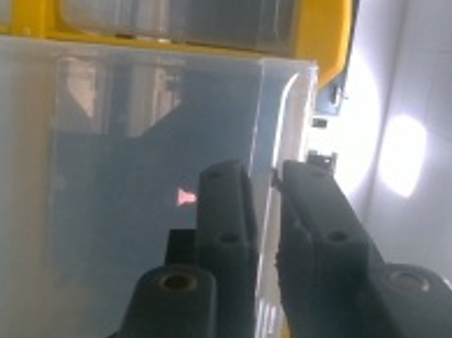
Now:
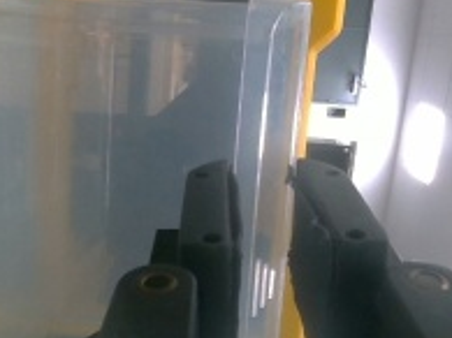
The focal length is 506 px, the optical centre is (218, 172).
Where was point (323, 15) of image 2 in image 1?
[327, 52]
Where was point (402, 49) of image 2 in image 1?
[384, 63]
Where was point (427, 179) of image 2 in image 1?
[406, 192]
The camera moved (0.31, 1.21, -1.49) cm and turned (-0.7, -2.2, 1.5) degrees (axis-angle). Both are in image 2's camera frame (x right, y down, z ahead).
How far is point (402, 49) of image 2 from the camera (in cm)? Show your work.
Match in image 1: (384, 63)
Lens distortion: small
Corrected for the turn = (384, 63) rotated by (0.7, 2.2, -1.5) degrees = (403, 50)
Disparity in x = 403 - 402 = 1 px, too small to triangulate
Depth ~ 397.3 cm
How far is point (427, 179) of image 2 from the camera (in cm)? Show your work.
Match in image 1: (406, 192)
Lens distortion: small
Corrected for the turn = (406, 192) rotated by (0.7, 2.2, -1.5) degrees = (429, 181)
Disparity in x = 429 - 427 = 2 px, too small to triangulate
Depth ~ 384.7 cm
